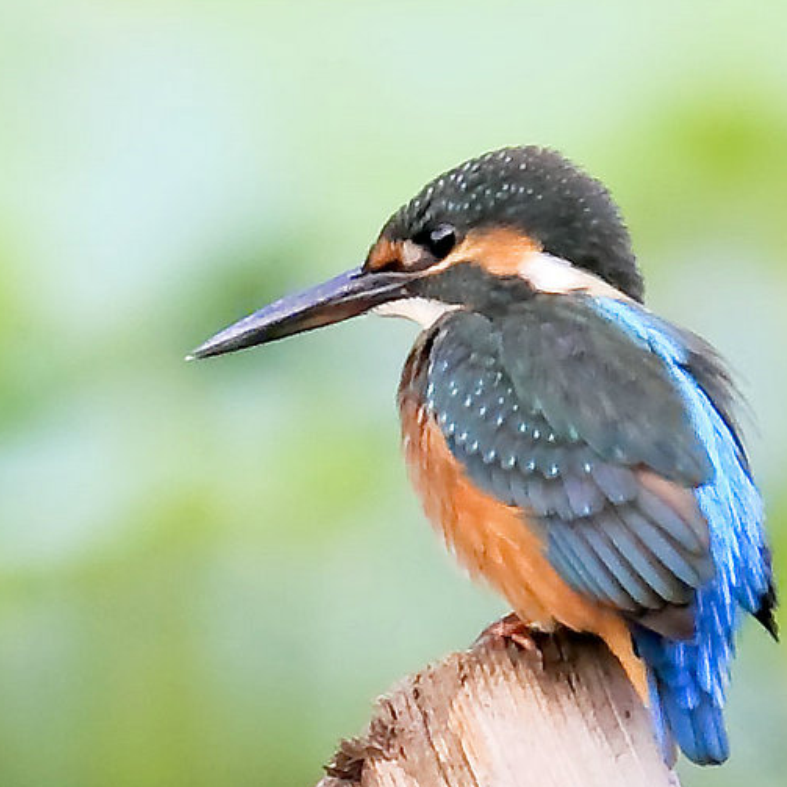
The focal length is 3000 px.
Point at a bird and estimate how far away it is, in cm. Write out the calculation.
Location: (565, 424)
Edge pixels: (416, 194), (725, 756)
Span in the image = sqrt((725 - 416)^2 + (756 - 194)^2) = 641 px
Real span ≈ 12.2 cm
Distance = focal length * real span / span in the image = 3000 * 12.2 / 641 = 57.1 cm
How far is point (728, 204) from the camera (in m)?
0.747
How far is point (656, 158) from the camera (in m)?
0.747
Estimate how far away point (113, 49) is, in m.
0.740
